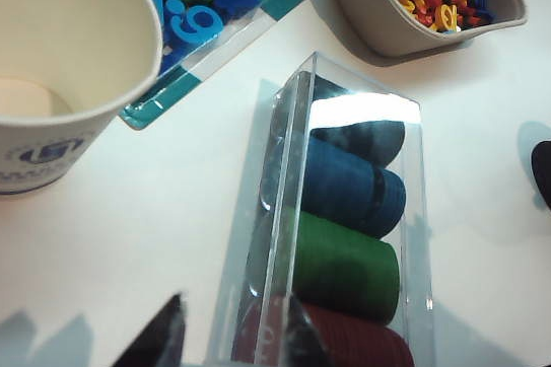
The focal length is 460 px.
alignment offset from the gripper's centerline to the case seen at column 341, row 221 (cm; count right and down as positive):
[4, 6]
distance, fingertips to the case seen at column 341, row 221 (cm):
13
